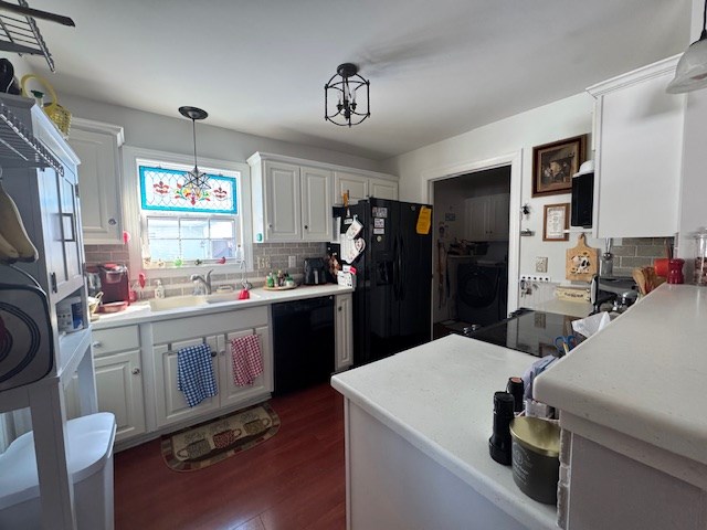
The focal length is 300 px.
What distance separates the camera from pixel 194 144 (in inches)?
99.7

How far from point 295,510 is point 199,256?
2056mm

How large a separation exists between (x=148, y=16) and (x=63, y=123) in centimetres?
61

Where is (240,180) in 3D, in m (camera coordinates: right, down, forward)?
(-1.06, -0.79, 2.75)

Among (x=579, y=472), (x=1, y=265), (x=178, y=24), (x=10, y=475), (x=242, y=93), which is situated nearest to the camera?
(x=579, y=472)

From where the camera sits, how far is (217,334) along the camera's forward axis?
212 cm

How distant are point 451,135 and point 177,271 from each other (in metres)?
2.83

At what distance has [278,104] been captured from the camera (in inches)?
87.3

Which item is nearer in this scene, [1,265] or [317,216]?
[1,265]

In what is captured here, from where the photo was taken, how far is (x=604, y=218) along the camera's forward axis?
156cm

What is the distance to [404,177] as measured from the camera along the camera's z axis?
11.6 ft

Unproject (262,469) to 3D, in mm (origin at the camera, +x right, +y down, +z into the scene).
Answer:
(-522, 1174, 1690)

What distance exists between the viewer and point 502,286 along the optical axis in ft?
13.5

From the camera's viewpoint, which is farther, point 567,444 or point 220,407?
point 220,407

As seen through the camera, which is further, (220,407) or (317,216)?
(317,216)

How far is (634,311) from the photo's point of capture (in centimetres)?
68

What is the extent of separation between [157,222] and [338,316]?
172 cm

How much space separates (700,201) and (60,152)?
251 cm

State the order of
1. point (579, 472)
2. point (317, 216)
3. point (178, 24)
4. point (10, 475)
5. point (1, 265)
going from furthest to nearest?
point (317, 216), point (178, 24), point (10, 475), point (1, 265), point (579, 472)

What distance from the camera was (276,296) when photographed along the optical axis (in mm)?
2414

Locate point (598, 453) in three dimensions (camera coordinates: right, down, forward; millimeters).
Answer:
(298, 229, 359)

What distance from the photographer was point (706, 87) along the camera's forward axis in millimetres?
1113

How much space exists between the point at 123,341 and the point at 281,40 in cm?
193
